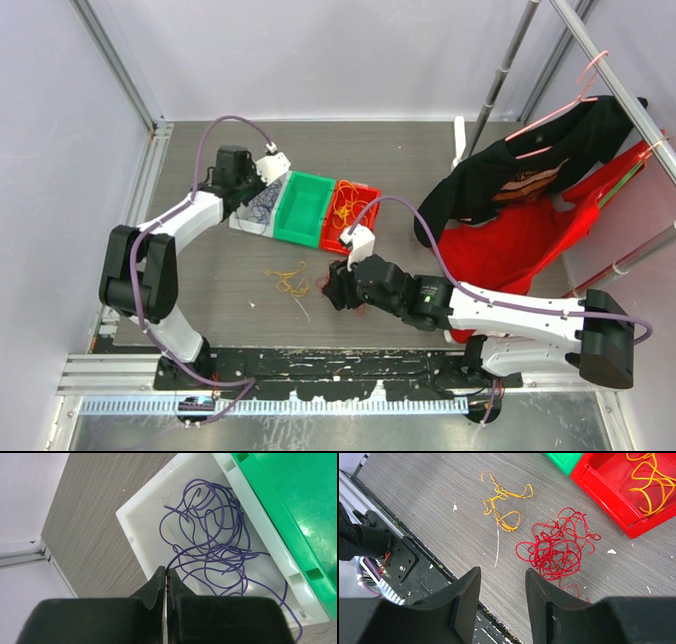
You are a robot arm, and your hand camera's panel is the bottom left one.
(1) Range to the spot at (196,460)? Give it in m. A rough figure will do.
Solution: Looks like 0.14 metres.
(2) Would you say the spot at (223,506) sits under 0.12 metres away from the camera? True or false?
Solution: false
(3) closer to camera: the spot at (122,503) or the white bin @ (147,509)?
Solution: the white bin @ (147,509)
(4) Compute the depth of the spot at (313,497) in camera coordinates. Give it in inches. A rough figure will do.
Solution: Roughly 6 inches.
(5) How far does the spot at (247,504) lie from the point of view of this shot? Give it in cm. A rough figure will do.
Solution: The depth is 12 centimetres.
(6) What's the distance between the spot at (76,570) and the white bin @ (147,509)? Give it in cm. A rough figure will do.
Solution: I'd say 28 centimetres.
